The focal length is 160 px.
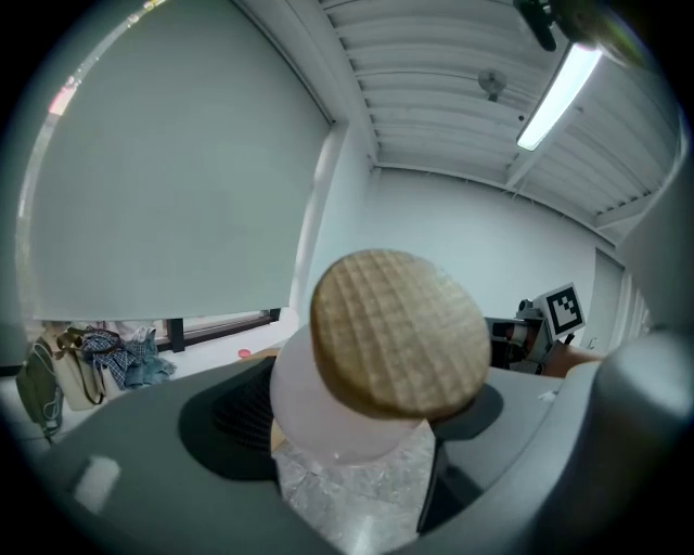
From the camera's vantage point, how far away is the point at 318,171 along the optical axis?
1.442 metres

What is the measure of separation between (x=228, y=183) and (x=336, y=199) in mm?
1036

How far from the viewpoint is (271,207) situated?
3.586 feet

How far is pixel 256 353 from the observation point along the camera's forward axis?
2.927ft

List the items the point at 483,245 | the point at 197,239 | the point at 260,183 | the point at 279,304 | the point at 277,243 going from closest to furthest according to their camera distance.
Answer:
the point at 197,239 < the point at 260,183 < the point at 277,243 < the point at 279,304 < the point at 483,245

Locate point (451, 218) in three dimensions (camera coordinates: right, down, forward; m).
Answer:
(1.443, -0.818, 1.998)

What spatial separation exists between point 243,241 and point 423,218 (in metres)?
2.180

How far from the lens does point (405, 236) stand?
7.211 feet

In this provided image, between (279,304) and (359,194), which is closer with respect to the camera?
(279,304)

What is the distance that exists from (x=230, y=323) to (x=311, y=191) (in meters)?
1.391

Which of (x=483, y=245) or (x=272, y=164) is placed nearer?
(x=272, y=164)

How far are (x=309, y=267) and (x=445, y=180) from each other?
7.534ft

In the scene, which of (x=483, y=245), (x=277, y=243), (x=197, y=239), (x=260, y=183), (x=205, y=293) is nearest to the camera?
(x=197, y=239)

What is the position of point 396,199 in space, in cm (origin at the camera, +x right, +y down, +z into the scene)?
(70.8, -113.5, 223.1)

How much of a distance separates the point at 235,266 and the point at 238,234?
0.668ft

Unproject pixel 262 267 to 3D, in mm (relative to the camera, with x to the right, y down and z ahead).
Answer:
(-643, -73, 1153)

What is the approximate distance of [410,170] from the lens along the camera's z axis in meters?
2.159

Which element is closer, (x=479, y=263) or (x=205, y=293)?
(x=205, y=293)

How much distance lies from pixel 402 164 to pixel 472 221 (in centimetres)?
129.4

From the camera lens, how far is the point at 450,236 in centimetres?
200.6

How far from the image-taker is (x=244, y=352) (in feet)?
3.034

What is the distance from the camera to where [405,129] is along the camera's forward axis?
5.245 ft

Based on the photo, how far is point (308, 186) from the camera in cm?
139.0
